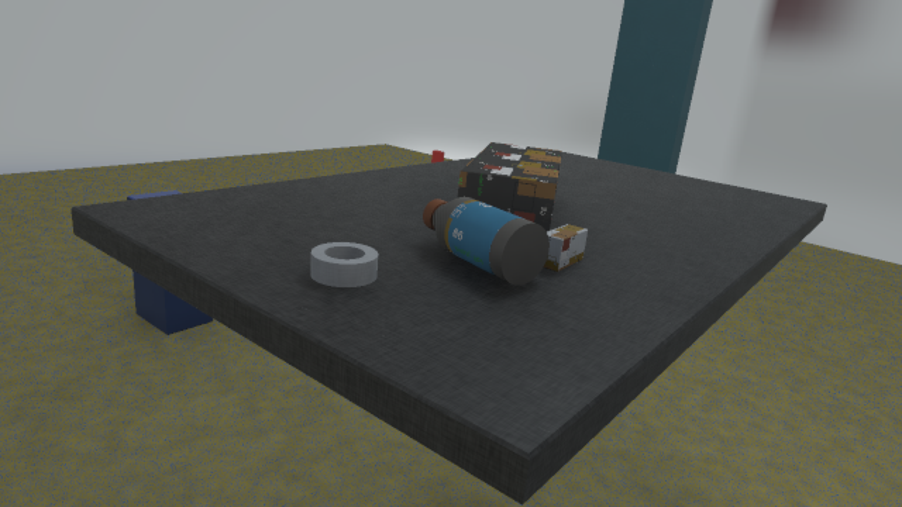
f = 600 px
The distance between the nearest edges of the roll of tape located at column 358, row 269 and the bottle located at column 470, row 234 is 7.1 cm.
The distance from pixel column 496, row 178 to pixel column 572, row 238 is 10.8 cm.
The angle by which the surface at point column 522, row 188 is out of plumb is 0°.
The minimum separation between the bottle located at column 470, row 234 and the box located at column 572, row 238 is 2.1 cm.
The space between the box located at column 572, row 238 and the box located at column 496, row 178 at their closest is 3.0 cm.
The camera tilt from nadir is 71°.
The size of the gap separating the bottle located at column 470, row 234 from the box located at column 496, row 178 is 3.2 cm.
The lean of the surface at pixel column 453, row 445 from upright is 0°.
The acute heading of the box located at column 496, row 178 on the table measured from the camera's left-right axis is 79°.
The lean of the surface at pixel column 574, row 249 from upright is 0°.
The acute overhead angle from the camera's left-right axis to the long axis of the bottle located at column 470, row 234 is 53°.
